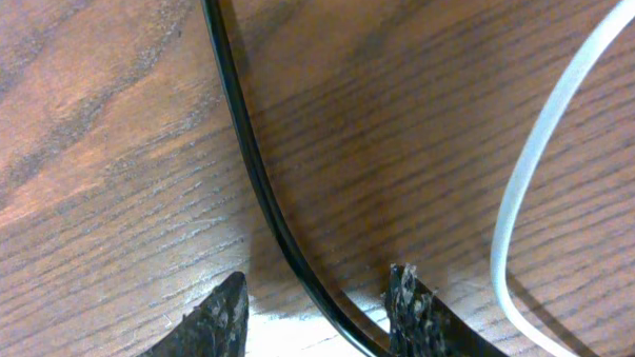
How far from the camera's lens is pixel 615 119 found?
0.09m

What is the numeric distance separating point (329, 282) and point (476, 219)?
0.04 metres

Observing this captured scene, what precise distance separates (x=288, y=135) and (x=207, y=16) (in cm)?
3.9

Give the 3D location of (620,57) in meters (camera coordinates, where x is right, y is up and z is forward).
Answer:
(0.075, 0.030, 0.086)

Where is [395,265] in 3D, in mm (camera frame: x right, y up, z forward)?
(22, -25, 98)

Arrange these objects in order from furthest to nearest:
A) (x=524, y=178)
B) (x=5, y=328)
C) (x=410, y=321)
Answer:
(x=5, y=328) → (x=524, y=178) → (x=410, y=321)

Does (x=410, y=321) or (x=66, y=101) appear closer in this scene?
(x=410, y=321)

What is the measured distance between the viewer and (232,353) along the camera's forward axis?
0.09 m

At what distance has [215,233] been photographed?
0.10 m

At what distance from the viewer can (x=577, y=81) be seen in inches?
3.45

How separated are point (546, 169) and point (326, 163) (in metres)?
0.06

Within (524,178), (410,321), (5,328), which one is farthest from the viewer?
(5,328)

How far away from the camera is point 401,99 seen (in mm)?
92

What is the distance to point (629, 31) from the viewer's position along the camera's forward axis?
0.09 metres

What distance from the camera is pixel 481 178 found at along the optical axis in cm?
9.3

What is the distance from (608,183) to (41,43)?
6.51 inches

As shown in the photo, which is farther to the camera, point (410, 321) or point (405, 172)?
point (405, 172)

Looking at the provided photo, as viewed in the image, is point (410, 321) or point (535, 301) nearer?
point (410, 321)

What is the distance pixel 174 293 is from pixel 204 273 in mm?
13

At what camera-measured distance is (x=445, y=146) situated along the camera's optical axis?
0.09 meters

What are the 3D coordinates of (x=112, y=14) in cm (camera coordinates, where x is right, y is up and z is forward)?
(-6.0, 4.8, 9.8)

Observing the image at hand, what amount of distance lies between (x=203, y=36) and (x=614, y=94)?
10.9 cm

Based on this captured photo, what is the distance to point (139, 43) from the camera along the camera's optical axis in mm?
98
